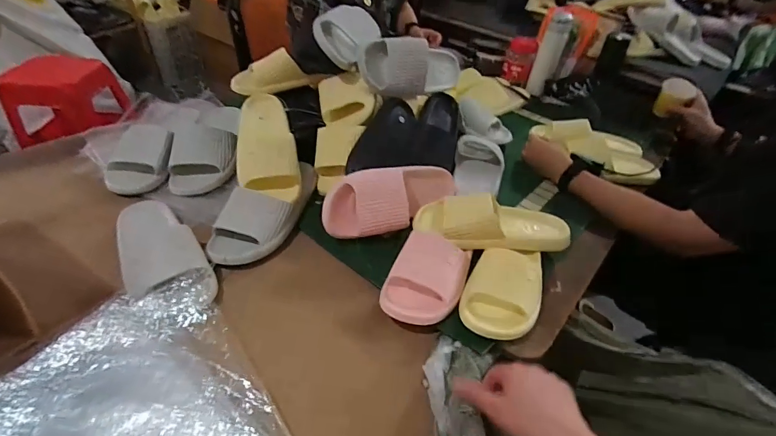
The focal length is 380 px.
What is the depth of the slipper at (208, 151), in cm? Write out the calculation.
Edge pixels: (203, 112), (203, 194)
Physical span parallel to the image plane ≈ 17.2 cm
Span in pixels = 194 - 112 = 82 px
Depth = focal length · physical span / span in pixels = 380 · 17.2 / 82 = 79.7 cm
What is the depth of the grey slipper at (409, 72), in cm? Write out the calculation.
Edge pixels: (358, 67), (460, 67)
Physical span parallel to the image plane ≈ 21.7 cm
Span in pixels = 460 - 358 = 102 px
Depth = focal length · physical span / span in pixels = 380 · 21.7 / 102 = 80.8 cm
